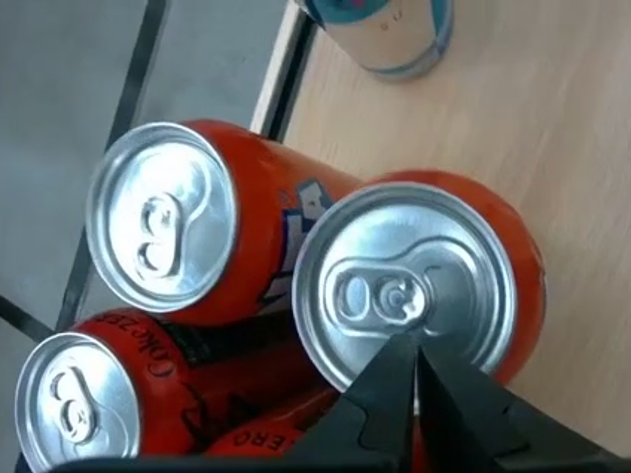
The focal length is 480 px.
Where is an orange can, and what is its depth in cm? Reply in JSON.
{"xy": [209, 200], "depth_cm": 13.1}
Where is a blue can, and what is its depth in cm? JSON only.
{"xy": [390, 31], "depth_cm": 18.7}
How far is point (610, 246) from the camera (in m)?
0.207
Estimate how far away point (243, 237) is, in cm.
13.0
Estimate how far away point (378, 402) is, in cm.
7.2
